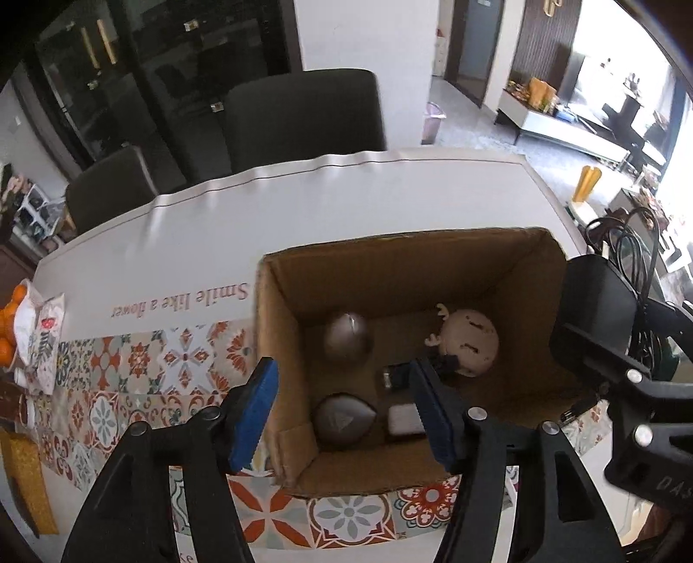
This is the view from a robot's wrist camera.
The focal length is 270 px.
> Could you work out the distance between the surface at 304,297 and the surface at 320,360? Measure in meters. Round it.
0.09
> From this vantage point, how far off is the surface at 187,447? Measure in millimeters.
60
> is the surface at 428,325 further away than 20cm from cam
yes
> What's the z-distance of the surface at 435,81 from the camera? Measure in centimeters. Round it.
227
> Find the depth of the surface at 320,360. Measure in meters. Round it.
0.27
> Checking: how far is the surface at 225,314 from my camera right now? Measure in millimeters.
314
